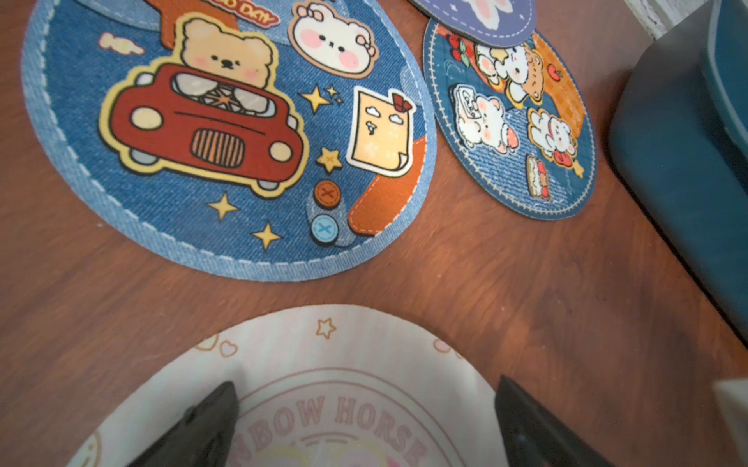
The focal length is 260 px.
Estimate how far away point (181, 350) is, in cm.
9.1
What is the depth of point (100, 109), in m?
0.10
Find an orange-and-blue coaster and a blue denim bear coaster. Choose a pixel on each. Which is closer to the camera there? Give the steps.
Orange-and-blue coaster: pixel (512, 119), depth: about 18.7 cm
Blue denim bear coaster: pixel (235, 123), depth: about 11.3 cm
Depths: 11.3 < 18.7
Closer: blue denim bear coaster
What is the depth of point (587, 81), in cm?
24.1
